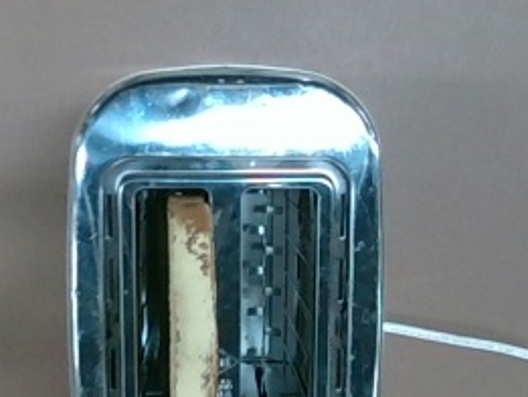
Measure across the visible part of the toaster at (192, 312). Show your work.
Actual span ≈ 15.4 cm
Endpoints: (69, 312), (381, 312)
Span in pixels = 381 - 69 = 312 px
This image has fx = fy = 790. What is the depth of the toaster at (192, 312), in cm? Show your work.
Depth = focal length × actual span / span in pixels = 790 × 15.4 / 312 = 39.0 cm
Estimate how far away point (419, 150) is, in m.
0.549
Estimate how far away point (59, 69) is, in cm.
54.4
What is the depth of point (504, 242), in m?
0.557
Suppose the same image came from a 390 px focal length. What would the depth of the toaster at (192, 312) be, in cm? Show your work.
Depth = focal length × actual span / span in pixels = 390 × 15.4 / 312 = 19.2 cm
